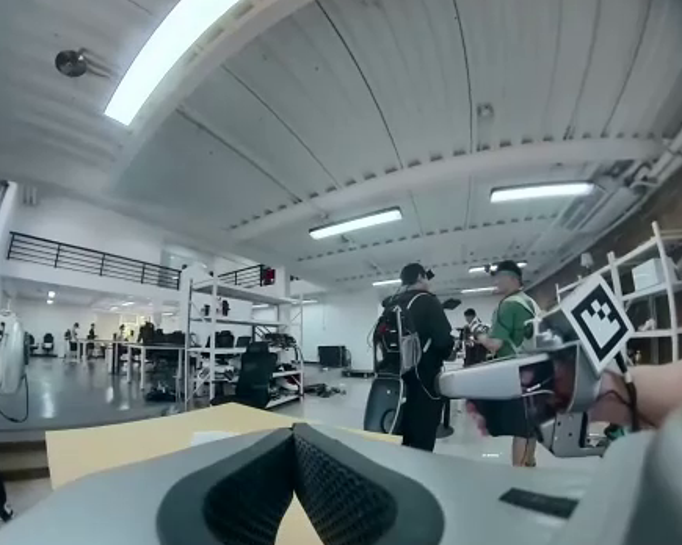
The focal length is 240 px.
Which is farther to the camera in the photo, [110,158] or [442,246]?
[442,246]

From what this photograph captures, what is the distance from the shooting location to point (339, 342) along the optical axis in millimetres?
5799

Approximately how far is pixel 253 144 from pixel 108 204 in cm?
168.4

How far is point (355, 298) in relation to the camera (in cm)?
590.5

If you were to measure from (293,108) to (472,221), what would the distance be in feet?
10.112

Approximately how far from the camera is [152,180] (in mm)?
2011

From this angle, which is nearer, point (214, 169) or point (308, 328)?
point (214, 169)

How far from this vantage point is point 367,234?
12.859 ft

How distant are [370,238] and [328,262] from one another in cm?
110.9

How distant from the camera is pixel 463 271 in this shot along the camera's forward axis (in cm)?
547.5

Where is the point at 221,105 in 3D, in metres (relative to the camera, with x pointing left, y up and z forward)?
(0.802, 1.282, 1.475)

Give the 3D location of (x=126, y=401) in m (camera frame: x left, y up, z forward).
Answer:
(2.518, -1.487, 1.804)

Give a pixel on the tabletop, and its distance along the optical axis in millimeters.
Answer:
[123,443], 450 millimeters

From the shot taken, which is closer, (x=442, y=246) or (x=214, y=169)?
(x=214, y=169)

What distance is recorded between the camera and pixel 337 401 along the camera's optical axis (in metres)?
3.788

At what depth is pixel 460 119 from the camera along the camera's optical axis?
1.829 meters

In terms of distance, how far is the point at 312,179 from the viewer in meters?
2.506

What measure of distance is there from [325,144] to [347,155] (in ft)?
0.838
